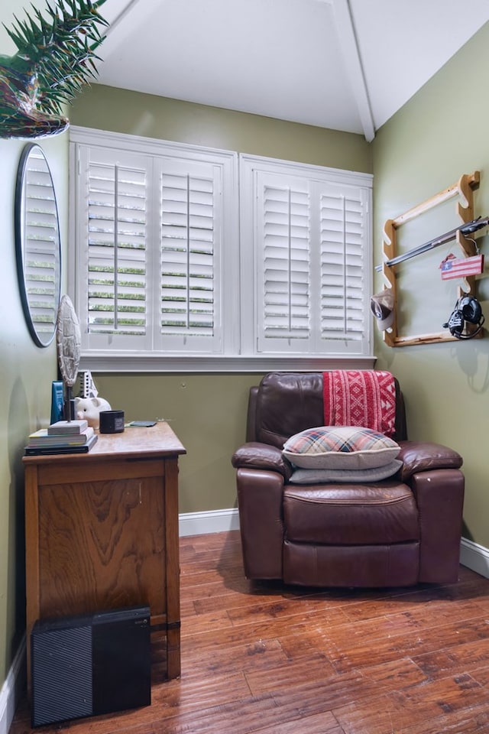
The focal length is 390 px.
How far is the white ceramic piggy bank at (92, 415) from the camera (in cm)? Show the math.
Opposite edges: (74, 408), (111, 408)
Real span across the line of sight: about 17.6 cm
Apparent span = 111 - 74 = 37 px
Depth = focal length * real span / apparent span = 390 * 17.6 / 37 = 185.5 cm
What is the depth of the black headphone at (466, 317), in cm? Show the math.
Opposite edges: (477, 299), (454, 338)
Real span across the line of sight: about 23.4 cm
Apparent span = sqrt((477 - 454)^2 + (338 - 299)^2) = 45 px
Depth = focal length * real span / apparent span = 390 * 23.4 / 45 = 202.8 cm
